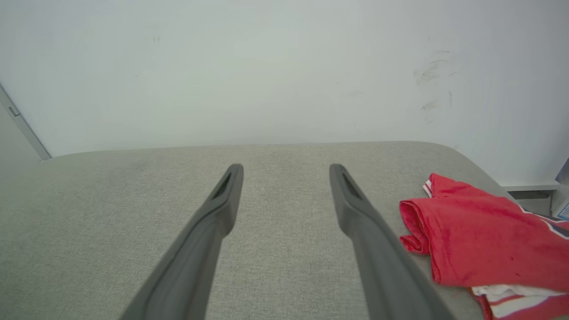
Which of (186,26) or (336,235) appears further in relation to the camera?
(186,26)

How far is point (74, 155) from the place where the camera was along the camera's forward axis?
0.595 m

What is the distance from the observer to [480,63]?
0.558 metres

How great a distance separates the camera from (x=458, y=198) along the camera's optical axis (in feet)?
0.931

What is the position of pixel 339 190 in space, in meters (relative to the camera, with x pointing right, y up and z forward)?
(0.023, -0.014, 0.090)

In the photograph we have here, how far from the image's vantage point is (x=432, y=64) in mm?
570

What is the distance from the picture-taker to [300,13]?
54.0 cm

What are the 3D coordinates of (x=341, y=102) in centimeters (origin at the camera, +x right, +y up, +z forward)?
(16.9, 16.1, 64.1)

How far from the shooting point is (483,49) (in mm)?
540

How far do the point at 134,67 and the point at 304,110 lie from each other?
528 mm

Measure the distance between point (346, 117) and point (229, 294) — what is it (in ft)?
1.865

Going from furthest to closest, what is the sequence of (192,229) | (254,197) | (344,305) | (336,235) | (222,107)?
(222,107), (254,197), (336,235), (344,305), (192,229)

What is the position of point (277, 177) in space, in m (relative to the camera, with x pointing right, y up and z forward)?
(-0.012, -0.037, 0.391)

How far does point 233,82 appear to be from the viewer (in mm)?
639

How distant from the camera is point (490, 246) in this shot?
8.85 inches

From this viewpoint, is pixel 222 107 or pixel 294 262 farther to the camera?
pixel 222 107

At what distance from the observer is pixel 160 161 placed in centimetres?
48.5

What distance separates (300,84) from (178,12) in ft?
1.216

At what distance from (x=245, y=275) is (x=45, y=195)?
0.464 meters

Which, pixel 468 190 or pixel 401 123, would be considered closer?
pixel 468 190

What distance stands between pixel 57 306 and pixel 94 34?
0.702 metres

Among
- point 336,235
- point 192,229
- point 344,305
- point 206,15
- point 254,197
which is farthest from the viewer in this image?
point 206,15

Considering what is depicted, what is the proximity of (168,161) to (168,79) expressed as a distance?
1.012ft
